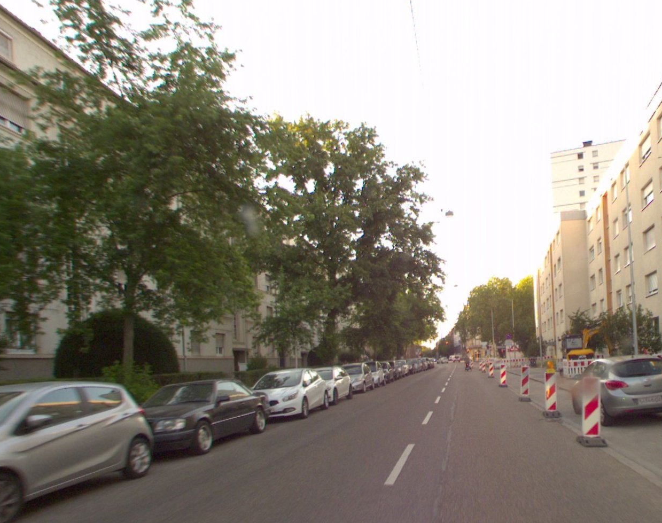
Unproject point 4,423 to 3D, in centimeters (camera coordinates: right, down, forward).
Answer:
(-334, 174, 623)

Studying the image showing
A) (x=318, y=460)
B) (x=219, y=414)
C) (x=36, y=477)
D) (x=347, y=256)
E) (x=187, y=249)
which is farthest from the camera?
(x=347, y=256)

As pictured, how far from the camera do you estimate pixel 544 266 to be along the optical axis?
71679 mm

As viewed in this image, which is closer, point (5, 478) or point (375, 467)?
point (5, 478)

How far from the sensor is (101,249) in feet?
57.4

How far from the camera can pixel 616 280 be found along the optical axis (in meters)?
37.4

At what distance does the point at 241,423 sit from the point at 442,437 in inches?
174

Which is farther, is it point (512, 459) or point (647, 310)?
point (647, 310)

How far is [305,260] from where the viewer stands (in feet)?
130

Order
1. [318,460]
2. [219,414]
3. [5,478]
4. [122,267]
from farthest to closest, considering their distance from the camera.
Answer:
[122,267] → [219,414] → [318,460] → [5,478]

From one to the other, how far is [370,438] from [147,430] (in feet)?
12.7

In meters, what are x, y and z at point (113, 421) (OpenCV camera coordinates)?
(-2.85, 2.19, 7.68)

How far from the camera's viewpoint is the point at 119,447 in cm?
776

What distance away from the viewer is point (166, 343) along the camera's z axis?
2250 cm

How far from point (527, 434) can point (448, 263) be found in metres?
31.2

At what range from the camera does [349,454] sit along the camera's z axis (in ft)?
26.9

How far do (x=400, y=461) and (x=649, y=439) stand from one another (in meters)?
4.51

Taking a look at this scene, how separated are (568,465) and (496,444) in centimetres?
201

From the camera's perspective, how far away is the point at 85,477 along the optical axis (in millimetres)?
7017

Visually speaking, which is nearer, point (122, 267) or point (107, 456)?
point (107, 456)

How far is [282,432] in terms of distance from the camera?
1178cm

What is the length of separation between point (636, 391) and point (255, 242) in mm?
11521

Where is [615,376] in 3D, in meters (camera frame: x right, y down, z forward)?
(5.96, 2.28, 9.71)
